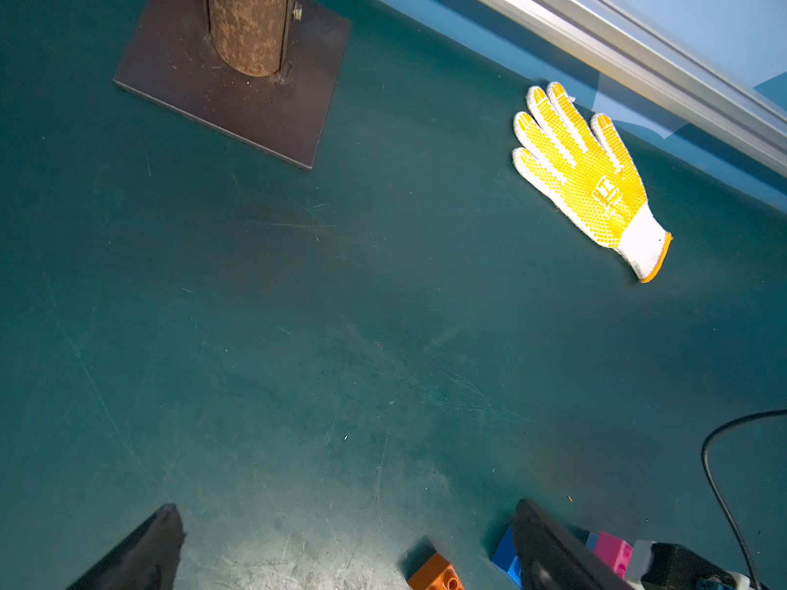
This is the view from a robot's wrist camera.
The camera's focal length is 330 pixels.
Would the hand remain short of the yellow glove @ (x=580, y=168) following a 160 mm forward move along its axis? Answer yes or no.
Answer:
yes
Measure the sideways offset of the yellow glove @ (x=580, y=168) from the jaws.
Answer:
right 24.6 cm
